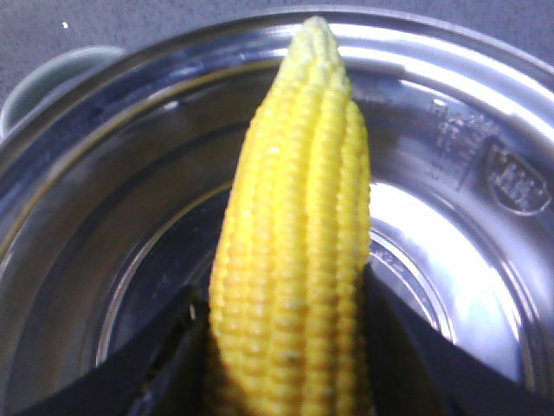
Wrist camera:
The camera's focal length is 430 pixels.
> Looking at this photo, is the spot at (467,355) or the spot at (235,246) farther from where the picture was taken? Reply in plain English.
I'd go with the spot at (235,246).
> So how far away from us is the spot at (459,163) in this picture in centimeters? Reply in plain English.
Close to 17.8 cm.
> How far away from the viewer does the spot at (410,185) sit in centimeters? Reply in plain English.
The camera is 20.0 cm from the spot at (410,185).
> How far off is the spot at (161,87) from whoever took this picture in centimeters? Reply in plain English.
Its depth is about 17.5 cm.
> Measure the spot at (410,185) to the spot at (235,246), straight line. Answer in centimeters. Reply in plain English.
About 12.1 cm, straight-line.
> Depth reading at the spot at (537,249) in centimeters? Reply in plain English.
About 16.2 cm from the camera.
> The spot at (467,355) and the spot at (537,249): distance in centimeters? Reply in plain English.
About 10.7 cm, straight-line.
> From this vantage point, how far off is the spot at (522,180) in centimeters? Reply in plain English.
Maybe 15.8 cm.
